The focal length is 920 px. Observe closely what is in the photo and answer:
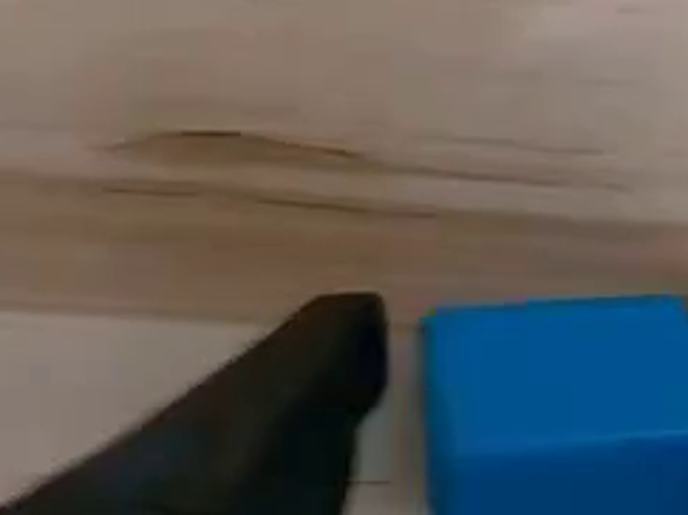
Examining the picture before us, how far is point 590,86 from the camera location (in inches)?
3.85

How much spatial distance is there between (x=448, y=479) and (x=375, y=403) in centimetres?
3.2

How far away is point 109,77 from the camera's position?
97 millimetres

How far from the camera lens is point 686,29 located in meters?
0.096

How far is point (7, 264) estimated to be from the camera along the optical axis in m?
0.104

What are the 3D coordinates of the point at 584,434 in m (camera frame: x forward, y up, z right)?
(0.077, -0.015, 0.020)

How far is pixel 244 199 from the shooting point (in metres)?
0.102

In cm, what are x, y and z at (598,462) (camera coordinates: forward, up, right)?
(7.7, -1.7, 2.1)

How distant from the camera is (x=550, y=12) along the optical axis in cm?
9.5

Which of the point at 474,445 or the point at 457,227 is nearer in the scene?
the point at 474,445

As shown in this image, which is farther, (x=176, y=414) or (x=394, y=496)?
(x=394, y=496)

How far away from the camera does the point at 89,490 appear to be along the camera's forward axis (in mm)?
66

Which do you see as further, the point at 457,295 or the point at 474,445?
the point at 457,295

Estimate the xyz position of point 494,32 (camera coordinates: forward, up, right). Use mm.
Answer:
(96, 24, 16)

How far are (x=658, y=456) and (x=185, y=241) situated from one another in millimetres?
54

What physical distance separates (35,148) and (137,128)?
0.011m

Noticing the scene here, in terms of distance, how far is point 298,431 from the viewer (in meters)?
0.080

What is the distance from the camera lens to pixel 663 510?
0.258 ft

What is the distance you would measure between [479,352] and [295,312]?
0.023m

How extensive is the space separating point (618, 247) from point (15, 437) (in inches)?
2.86

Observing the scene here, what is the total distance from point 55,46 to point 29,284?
0.026m
